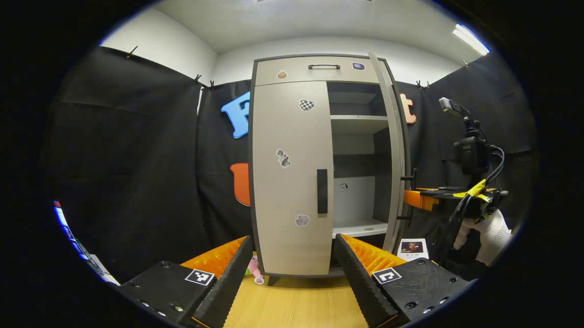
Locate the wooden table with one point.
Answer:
(298, 312)

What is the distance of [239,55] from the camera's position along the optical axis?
4.386 ft

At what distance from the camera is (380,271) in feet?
0.211

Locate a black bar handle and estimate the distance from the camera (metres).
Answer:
(322, 191), 0.445 metres

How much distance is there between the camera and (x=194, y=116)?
0.898m

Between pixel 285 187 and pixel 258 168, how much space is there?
0.343 ft

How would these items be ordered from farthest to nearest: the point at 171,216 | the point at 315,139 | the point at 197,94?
the point at 197,94 > the point at 171,216 > the point at 315,139

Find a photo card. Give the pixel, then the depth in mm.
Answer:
[412,247], 522 mm

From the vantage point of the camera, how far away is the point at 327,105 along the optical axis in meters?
0.469

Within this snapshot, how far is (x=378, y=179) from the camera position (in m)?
0.655

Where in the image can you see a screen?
(68,231)

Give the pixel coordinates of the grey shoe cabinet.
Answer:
(303, 71)

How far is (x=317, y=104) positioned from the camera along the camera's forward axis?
47.4 centimetres

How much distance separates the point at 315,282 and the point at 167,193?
3.041 ft

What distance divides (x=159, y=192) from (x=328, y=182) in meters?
0.839

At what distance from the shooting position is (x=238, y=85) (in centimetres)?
99.8

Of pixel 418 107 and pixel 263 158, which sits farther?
pixel 418 107

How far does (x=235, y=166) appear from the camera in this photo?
96.5cm

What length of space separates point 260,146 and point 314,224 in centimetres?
32.2

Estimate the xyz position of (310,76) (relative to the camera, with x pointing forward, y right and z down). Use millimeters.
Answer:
(479, 61, -340)

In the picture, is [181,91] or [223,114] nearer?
[181,91]

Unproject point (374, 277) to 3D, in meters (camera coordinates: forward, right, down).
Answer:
(0.061, 0.046, 0.072)
